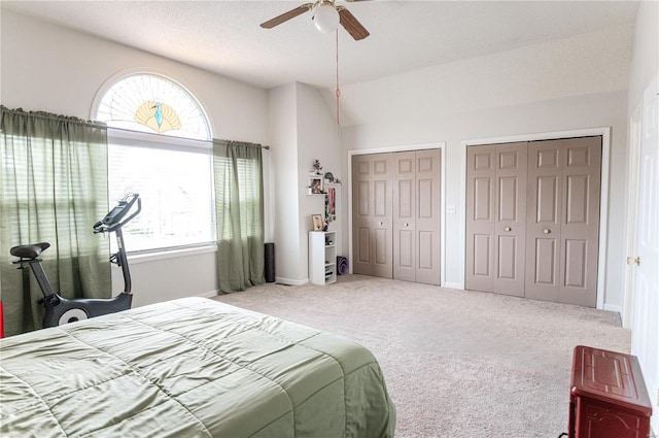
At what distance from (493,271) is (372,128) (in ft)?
9.04

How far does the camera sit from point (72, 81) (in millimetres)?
3525

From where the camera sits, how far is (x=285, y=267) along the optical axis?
5480 millimetres

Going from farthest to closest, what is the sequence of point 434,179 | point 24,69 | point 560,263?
1. point 434,179
2. point 560,263
3. point 24,69

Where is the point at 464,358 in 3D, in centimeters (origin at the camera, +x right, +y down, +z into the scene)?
(108, 111, 292)

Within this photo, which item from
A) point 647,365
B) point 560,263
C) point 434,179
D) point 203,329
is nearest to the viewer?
point 203,329

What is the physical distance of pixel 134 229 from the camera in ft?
13.4

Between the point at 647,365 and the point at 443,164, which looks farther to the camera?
the point at 443,164

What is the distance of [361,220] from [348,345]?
4452mm

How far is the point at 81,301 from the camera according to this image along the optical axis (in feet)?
10.5

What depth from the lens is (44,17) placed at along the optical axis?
10.7 feet

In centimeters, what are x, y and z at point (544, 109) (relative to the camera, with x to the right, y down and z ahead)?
(261, -133, 446)

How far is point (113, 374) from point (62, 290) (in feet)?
8.57

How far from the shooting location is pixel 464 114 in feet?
16.3

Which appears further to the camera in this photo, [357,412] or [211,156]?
[211,156]

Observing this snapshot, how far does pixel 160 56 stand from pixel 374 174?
131 inches

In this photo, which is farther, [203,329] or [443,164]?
[443,164]

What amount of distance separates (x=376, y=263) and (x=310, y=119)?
8.14 feet

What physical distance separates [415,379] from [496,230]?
115 inches

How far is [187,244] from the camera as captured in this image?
15.0 feet

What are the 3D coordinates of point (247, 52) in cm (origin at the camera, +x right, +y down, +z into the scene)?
(-90, -184, 405)

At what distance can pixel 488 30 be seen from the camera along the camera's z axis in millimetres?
3580

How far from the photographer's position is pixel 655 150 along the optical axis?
219 cm
